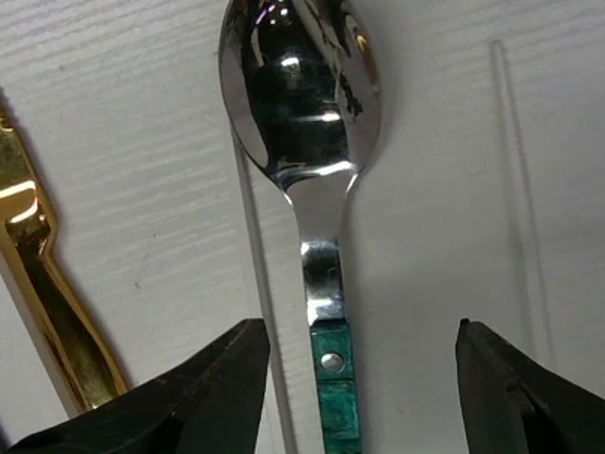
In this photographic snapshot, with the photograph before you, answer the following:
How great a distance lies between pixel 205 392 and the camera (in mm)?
97

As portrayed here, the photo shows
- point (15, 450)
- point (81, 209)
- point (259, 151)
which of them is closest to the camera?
point (15, 450)

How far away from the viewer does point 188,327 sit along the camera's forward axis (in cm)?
19.0

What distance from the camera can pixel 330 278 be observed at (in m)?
0.170

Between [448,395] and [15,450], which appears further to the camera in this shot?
[448,395]

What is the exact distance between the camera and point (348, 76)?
5.67 inches

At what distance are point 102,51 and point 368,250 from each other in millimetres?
94

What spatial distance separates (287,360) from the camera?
0.620 feet

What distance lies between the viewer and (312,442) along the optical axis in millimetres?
196

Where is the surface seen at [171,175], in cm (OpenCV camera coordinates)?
(-3.8, -1.5, 17.8)

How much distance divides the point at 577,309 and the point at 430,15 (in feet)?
0.318

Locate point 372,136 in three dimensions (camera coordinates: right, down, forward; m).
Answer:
(0.018, -0.023, 0.153)

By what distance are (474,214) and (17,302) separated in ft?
0.478

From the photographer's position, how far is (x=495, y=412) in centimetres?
9.8

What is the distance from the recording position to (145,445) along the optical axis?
0.074 m

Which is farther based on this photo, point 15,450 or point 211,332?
point 211,332

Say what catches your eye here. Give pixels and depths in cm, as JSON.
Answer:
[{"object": "spoon", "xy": [309, 269], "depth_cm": 17.0}]

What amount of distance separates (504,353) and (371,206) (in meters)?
0.072
